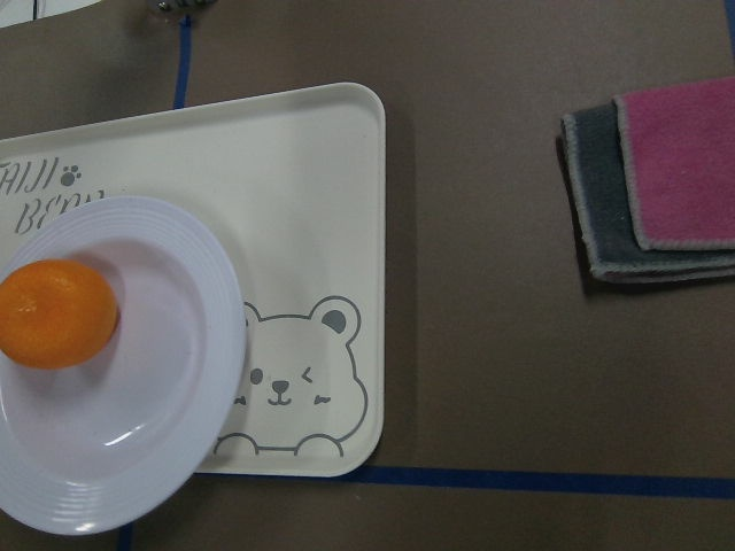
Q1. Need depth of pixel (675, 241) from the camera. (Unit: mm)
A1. Approx. 297 millimetres

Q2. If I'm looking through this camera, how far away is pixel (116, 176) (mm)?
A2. Approx. 424 millimetres

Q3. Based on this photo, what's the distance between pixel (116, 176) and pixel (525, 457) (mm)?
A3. Approx. 365 millimetres

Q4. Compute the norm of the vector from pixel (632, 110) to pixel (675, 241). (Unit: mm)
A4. Approx. 85 millimetres

